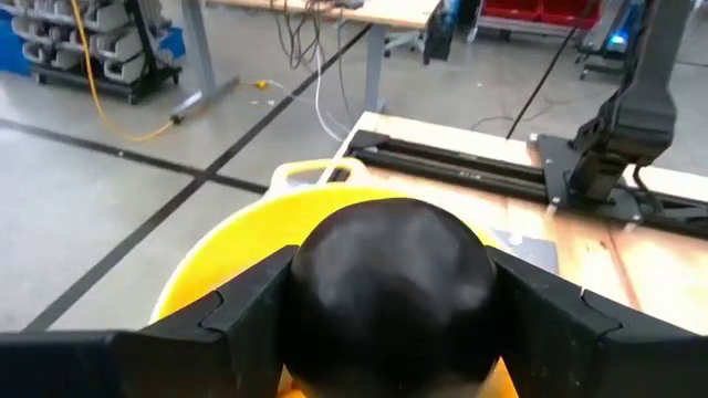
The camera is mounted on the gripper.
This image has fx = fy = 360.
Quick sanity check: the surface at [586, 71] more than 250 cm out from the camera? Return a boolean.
true
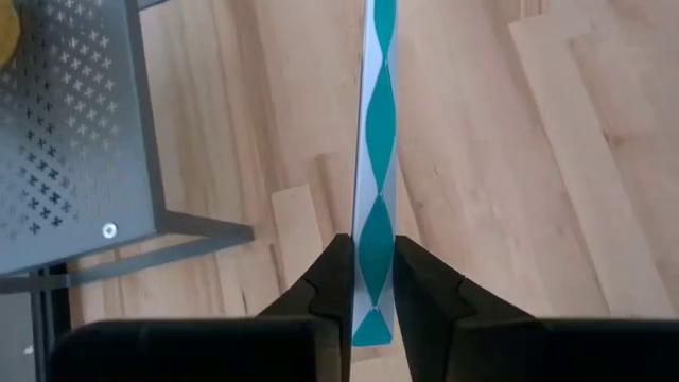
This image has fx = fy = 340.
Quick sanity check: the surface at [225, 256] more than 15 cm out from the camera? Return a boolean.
true
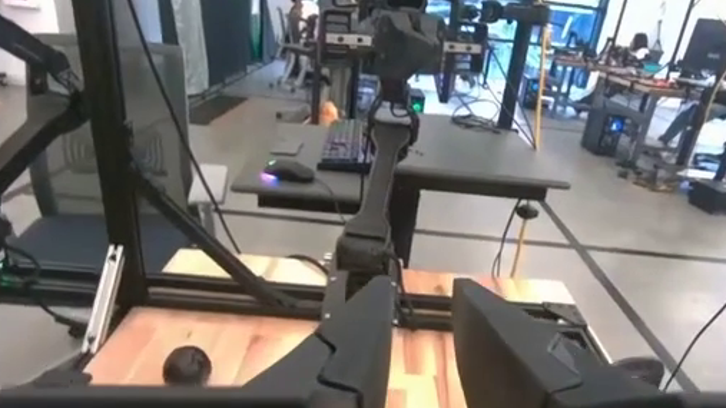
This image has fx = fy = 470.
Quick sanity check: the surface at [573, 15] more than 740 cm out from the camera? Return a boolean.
false
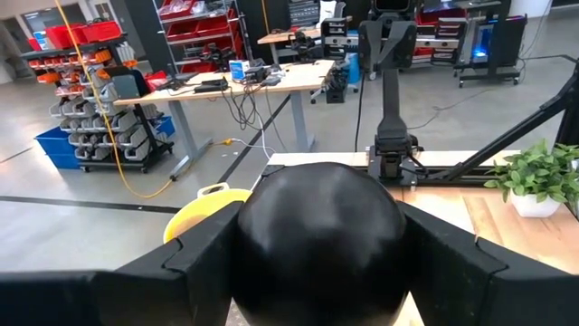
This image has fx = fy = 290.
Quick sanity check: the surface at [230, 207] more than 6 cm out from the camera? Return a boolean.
true
